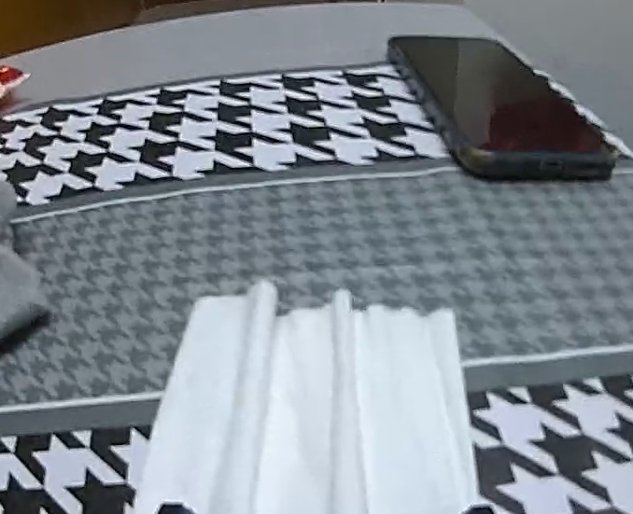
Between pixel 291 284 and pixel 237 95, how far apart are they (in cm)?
16.5

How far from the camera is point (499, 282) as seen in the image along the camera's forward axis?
0.185 metres

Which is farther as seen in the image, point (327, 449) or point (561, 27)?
point (561, 27)

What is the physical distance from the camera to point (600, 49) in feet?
4.011

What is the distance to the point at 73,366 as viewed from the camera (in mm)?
163

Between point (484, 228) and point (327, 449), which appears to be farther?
point (484, 228)

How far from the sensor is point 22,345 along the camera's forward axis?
0.559 ft

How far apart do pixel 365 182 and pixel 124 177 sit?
0.107m

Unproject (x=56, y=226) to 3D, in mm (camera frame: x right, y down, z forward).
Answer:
(-108, -16, 223)

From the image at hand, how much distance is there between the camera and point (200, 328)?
0.546 feet

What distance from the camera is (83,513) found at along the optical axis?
12.4 centimetres

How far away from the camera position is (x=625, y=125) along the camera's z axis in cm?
135.7

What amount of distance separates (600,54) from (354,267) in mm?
1346

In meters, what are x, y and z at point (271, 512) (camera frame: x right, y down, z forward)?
(-0.011, 0.057, 0.120)

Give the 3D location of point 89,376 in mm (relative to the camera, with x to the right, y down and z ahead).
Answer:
(-68, 34, 159)

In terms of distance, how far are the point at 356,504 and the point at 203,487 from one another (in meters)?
0.037

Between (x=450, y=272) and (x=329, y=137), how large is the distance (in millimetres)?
106

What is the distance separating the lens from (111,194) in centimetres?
23.7

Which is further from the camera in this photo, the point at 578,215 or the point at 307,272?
the point at 578,215

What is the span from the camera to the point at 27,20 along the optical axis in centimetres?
174.6

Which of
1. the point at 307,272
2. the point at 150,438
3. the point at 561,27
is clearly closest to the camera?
the point at 150,438

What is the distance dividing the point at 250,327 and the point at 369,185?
94 mm

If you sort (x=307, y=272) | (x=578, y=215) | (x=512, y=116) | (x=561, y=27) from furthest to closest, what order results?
(x=561, y=27)
(x=512, y=116)
(x=578, y=215)
(x=307, y=272)
